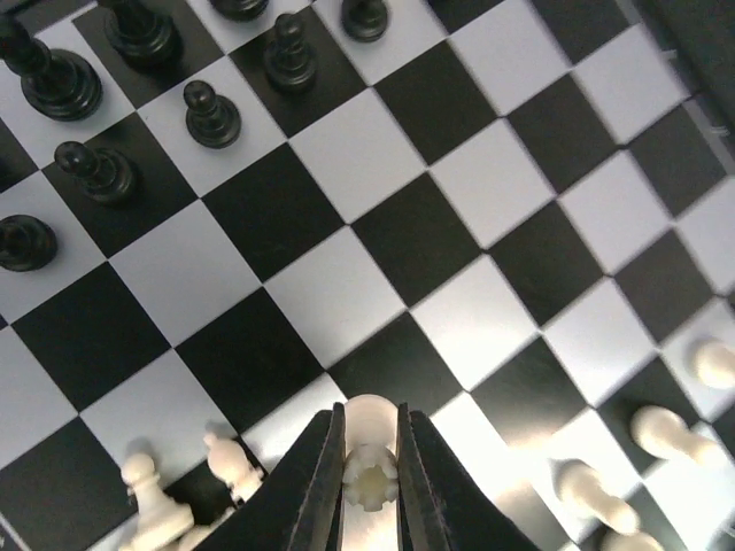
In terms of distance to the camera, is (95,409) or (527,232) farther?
(527,232)

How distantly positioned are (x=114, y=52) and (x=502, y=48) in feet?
0.397

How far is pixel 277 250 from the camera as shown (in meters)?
0.136

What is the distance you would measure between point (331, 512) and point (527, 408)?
0.092 metres

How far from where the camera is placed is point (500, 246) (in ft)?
0.480

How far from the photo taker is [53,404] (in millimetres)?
126

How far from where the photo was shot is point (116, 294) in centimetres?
12.9

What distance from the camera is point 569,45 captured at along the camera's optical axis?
153 mm

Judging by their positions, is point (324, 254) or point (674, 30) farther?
point (674, 30)

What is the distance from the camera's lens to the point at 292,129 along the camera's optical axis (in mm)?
138

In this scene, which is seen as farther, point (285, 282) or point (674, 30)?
point (674, 30)

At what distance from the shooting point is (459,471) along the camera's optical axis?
0.065 m

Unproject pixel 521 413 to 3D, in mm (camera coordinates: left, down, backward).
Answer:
(-49, 44, -146)

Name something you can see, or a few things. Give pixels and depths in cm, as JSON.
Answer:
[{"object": "board", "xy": [459, 172], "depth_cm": 14.5}]

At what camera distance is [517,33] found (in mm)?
150

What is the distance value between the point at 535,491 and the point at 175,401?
117 millimetres

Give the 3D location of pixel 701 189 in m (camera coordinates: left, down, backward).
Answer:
(-0.118, -0.031, -0.159)

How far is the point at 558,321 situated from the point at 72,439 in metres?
0.152
